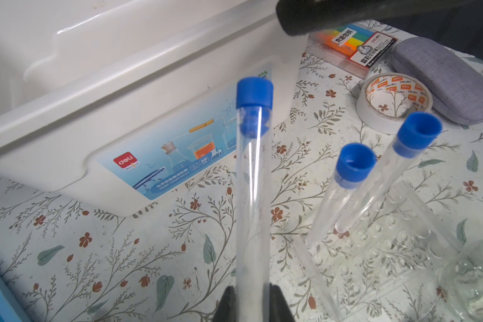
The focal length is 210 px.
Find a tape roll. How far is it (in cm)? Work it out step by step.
Location: (394, 94)
Endpoints: (361, 119), (419, 81)
Apparent size = sqrt((419 - 361)^2 + (119 - 81)^2) = 69 px
Real size ≈ 9.6 cm
Distance from the camera = focal length * real size / apparent size = 210 * 9.6 / 69 = 29.2 cm
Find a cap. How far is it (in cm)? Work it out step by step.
Location: (356, 161)
Endpoints: (346, 180), (364, 145)
Apparent size = sqrt((364 - 346)^2 + (180 - 145)^2) = 39 px
Real size ≈ 1.8 cm
Distance from the camera = focal length * real size / apparent size = 210 * 1.8 / 39 = 9.7 cm
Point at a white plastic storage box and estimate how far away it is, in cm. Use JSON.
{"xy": [93, 79], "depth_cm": 12.8}
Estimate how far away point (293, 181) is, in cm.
27.5
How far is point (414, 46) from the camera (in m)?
0.317
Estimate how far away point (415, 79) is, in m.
0.301
